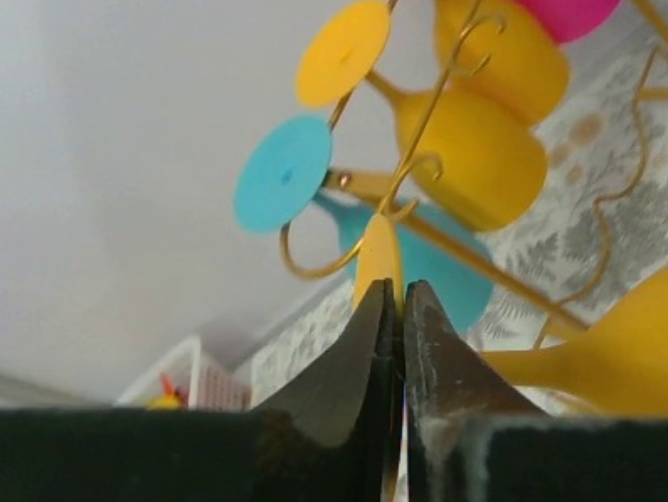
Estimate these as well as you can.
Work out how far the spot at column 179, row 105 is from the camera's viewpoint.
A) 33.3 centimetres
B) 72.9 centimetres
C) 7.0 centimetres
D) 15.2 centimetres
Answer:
B
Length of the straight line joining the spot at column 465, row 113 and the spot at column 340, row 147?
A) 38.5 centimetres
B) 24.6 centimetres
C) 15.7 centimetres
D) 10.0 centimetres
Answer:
A
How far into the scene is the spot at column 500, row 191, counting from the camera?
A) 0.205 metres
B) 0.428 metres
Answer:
B
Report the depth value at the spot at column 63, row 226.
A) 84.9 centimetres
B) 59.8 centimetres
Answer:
A
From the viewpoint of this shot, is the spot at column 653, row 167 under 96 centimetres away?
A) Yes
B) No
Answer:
A
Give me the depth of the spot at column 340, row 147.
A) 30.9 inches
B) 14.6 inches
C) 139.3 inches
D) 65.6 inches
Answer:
A
